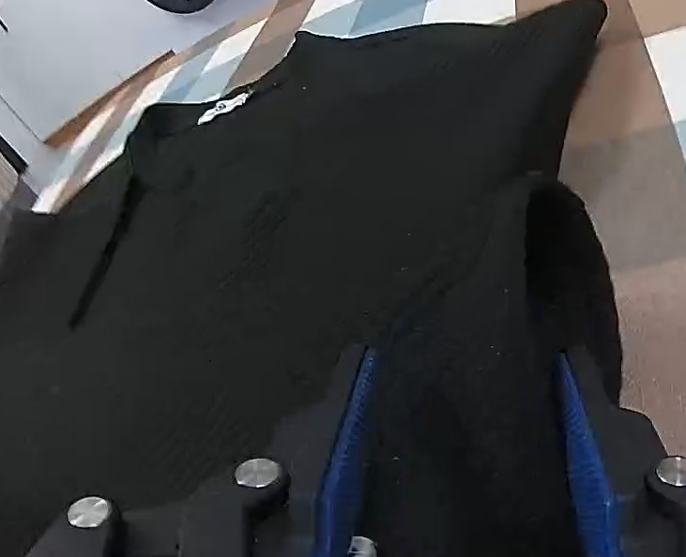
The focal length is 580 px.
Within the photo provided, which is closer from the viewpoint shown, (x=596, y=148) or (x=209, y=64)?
(x=596, y=148)

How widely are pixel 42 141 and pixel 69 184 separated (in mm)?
2937

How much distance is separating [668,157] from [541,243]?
86 mm

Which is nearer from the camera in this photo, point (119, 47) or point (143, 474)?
point (143, 474)

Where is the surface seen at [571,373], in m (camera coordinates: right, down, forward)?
(0.043, 0.019, 0.104)

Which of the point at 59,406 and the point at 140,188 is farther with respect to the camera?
the point at 140,188

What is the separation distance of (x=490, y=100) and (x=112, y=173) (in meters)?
0.358

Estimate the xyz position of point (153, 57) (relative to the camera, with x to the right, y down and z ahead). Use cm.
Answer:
(-91.7, -98.3, 243.2)

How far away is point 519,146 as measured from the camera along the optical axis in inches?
8.26

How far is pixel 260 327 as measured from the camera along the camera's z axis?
9.52 inches

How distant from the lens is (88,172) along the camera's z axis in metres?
0.594

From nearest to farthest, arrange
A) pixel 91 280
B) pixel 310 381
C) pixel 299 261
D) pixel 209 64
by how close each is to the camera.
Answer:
1. pixel 310 381
2. pixel 299 261
3. pixel 91 280
4. pixel 209 64

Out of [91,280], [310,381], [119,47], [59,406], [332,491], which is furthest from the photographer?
[119,47]

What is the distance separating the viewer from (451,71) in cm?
27.1

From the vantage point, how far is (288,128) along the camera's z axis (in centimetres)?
33.4

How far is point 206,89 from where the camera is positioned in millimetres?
522

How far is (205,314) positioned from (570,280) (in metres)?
0.177

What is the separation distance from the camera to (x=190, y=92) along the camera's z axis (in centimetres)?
54.9

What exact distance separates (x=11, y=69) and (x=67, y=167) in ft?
8.795

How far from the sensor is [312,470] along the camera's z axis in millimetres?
85

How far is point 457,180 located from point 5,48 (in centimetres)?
324.2

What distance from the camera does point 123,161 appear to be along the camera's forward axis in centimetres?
47.1

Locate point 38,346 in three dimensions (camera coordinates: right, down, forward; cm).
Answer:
(-21.4, 5.0, 36.0)
